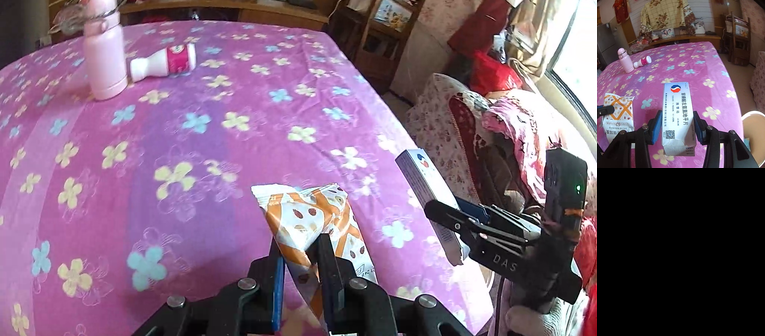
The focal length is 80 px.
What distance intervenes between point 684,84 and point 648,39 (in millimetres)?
1579

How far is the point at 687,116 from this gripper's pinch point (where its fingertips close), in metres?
0.029

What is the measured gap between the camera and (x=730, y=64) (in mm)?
1123

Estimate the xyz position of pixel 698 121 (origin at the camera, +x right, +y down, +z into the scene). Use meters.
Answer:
(0.021, 0.045, 0.087)

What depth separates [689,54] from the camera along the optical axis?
0.446 meters

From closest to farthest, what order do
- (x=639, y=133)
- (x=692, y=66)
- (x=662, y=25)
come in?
(x=639, y=133)
(x=692, y=66)
(x=662, y=25)

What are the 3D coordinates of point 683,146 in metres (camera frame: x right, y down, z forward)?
(0.004, 0.073, 0.073)

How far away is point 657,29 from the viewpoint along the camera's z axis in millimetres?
1289

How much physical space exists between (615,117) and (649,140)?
0.131 meters

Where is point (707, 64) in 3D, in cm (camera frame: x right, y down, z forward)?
(11.6, -8.7, 33.5)

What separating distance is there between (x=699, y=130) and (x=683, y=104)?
4.9cm

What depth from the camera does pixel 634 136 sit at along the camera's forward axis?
57mm

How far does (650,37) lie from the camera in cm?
129.7

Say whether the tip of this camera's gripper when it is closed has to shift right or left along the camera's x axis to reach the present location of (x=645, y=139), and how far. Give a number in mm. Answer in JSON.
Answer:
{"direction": "left", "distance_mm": 26}

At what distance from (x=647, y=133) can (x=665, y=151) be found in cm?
3.7

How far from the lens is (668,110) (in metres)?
0.107

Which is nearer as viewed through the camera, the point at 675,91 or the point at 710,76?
the point at 675,91

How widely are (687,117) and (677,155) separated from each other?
0.055 metres

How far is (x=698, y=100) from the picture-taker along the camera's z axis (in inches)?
8.11

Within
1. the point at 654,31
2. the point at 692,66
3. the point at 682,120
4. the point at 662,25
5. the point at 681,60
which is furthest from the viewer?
the point at 654,31

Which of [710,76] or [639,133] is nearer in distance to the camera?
[639,133]

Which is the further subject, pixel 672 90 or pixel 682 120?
pixel 672 90

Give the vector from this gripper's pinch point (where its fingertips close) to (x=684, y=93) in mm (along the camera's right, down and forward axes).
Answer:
(12, -33, 3)

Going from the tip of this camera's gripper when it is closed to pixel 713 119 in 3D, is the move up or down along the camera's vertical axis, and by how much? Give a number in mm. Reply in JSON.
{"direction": "down", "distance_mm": 31}

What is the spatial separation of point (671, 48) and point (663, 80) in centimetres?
40.7

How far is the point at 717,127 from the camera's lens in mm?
144

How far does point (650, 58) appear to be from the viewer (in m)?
0.431
